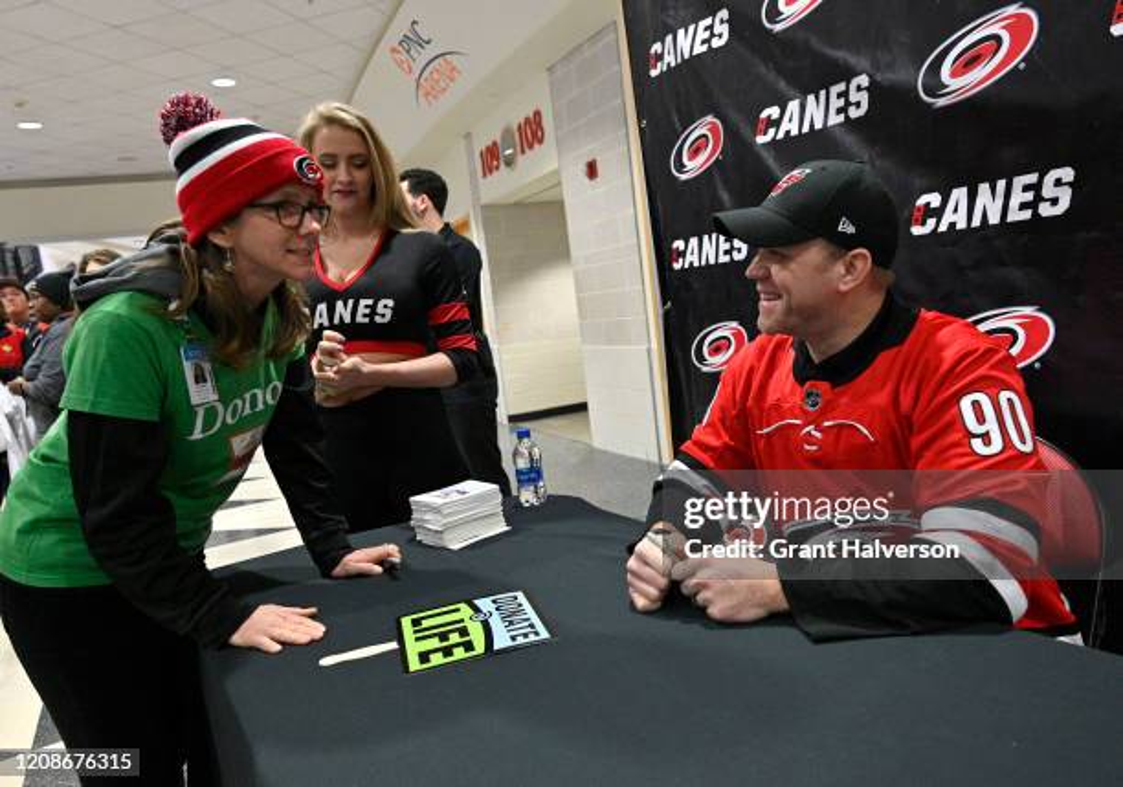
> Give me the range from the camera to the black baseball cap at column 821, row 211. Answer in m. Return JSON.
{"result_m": 1.462}
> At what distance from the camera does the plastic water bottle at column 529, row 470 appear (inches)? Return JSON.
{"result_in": 74.9}
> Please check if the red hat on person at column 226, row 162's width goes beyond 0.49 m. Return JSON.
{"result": false}
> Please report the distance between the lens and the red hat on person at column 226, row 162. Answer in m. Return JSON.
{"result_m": 1.276}
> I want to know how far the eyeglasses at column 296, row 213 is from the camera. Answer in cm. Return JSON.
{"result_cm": 135.2}
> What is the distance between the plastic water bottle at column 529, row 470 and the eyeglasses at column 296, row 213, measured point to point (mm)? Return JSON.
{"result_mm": 780}
